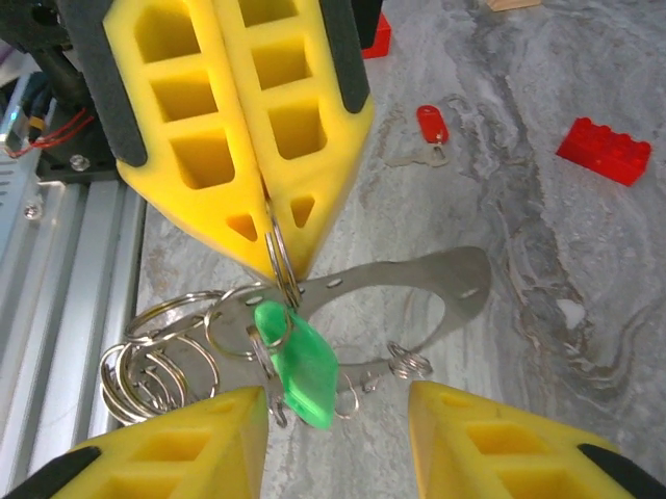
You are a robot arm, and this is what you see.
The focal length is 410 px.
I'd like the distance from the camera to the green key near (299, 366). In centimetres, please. The depth is 10.5 centimetres.
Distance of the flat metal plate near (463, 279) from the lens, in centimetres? Depth: 28.7 centimetres.
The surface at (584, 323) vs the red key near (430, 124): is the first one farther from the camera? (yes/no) No
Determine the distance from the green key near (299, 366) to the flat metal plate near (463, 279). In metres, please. About 0.208 metres.
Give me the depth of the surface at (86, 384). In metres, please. It's 0.246 metres away.
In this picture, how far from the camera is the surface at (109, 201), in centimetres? About 31.5 centimetres.
